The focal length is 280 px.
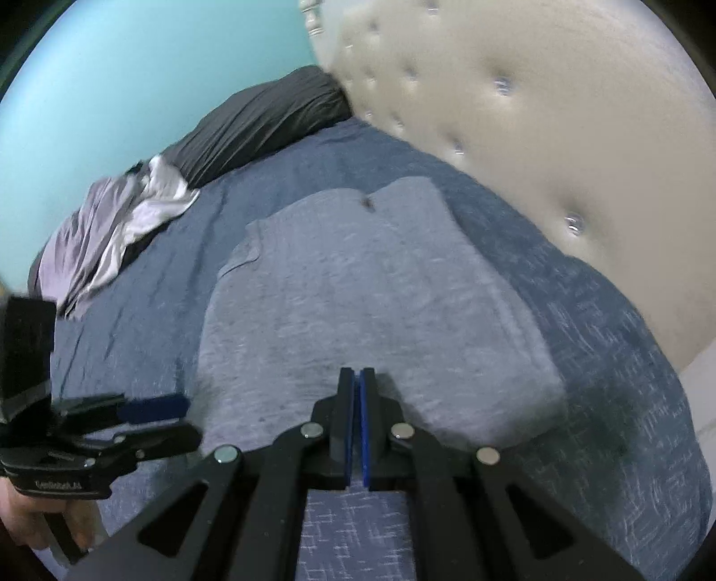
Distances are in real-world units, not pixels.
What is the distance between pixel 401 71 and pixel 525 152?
0.271 m

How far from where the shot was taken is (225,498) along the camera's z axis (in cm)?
4.9

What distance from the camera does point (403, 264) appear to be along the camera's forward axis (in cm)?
17.7

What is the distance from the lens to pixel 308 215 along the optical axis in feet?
0.929

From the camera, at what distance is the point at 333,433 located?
0.078 m

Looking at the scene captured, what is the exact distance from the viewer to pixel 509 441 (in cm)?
9.8

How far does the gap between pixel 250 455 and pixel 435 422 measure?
0.251ft

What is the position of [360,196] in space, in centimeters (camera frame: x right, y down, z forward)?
(0.3, -11.7, 28.0)

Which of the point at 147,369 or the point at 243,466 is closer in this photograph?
the point at 243,466

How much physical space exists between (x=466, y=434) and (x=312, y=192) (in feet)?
1.423

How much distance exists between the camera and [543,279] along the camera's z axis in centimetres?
16.9

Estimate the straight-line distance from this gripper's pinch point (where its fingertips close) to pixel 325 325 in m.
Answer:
0.051

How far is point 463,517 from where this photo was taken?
46mm

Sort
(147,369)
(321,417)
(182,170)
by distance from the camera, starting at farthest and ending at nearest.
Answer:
(182,170) → (147,369) → (321,417)

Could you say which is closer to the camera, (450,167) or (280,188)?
(450,167)

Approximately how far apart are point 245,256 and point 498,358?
0.265 m

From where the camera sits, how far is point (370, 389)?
0.345 feet

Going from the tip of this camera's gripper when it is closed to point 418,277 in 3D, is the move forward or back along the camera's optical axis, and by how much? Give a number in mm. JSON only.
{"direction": "forward", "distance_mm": 35}

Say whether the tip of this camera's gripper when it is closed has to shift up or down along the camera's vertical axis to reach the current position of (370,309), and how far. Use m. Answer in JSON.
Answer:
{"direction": "up", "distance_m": 0.034}

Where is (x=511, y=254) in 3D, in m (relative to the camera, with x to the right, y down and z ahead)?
(0.126, -0.041, 0.197)

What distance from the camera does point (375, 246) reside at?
7.95 inches

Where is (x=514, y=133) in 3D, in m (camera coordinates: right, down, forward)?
(0.146, -0.160, 0.188)

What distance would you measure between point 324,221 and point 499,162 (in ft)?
0.641

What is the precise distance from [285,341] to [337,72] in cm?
84.0

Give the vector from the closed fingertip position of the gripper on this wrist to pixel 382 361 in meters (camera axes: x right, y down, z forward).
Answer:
(0.012, -0.008, 0.008)

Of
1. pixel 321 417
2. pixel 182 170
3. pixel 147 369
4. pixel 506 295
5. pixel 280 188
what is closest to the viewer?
pixel 321 417

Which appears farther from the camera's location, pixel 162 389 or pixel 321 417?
pixel 162 389
